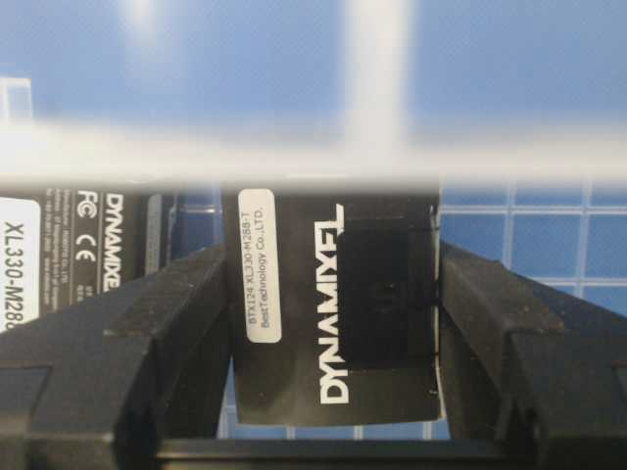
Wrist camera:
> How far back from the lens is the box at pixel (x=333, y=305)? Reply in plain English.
Depth: 13.5 cm.
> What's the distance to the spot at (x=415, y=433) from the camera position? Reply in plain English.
21.9 cm.
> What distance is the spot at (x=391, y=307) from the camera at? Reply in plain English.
Roughly 13.5 cm.
